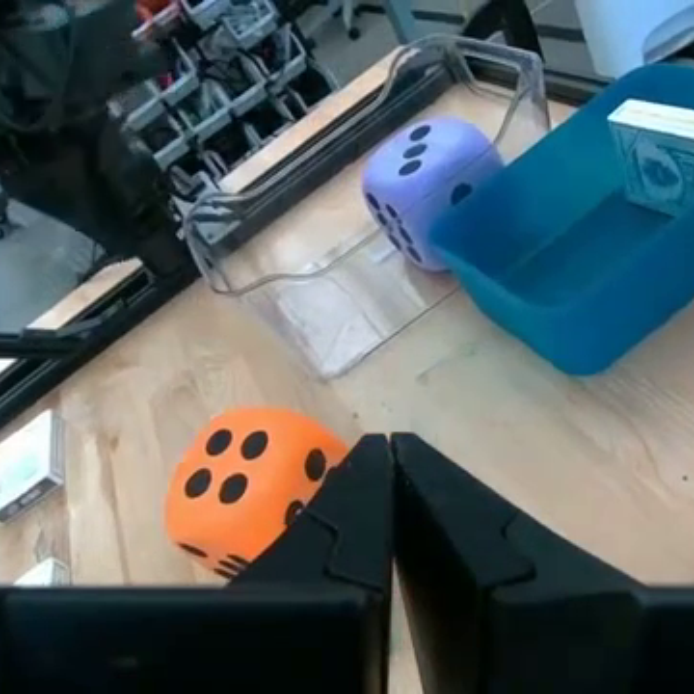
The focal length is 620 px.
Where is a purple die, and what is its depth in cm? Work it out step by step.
Location: (434, 160)
Edge pixels: (391, 241), (459, 120)
Apparent span = √((459 − 391)² + (241 − 120)²) = 139 px
Real span ≈ 9.4 cm
Distance = focal length × real span ÷ apparent span = 620 × 9.4 ÷ 139 = 41.9 cm
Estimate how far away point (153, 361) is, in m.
0.59
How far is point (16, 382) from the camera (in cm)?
67.1
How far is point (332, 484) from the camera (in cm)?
8.2
